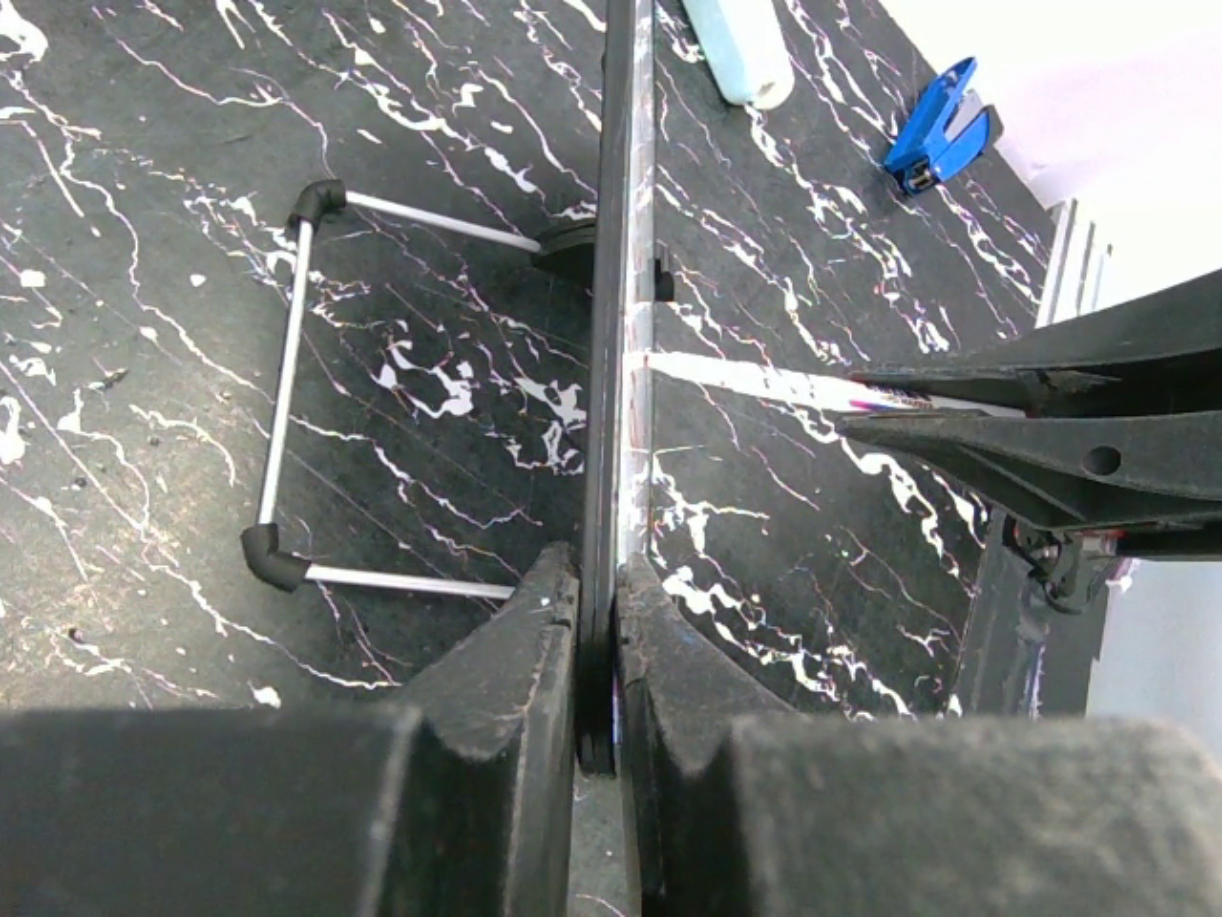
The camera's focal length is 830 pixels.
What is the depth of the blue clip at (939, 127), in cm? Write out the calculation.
Real span ≈ 5.9 cm
Endpoints: (918, 101), (969, 162)
Span in pixels = √((969 − 918)² + (162 − 101)²) = 80 px
Depth = focal length × real span / span in pixels = 830 × 5.9 / 80 = 61.2 cm
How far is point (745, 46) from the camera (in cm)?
47.3
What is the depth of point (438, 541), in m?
0.31
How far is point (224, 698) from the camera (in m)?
0.26
